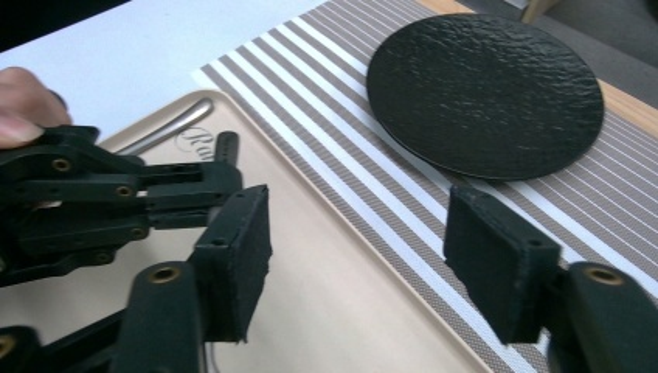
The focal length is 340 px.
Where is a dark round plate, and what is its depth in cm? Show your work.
Location: (484, 97)
Edges: (370, 67), (600, 125)
Size in pixels = √((600 - 370)² + (125 - 67)²) = 237 px
Physical size ≈ 20.1 cm
Distance = focal length · physical size / size in pixels = 340 · 20.1 / 237 = 28.8 cm
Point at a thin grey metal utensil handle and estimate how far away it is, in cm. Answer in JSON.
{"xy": [199, 109], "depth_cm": 32.8}
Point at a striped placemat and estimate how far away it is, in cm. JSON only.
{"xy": [290, 75], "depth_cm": 35.5}
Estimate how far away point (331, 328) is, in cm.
22.9
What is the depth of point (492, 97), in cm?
31.5
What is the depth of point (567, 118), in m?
0.288
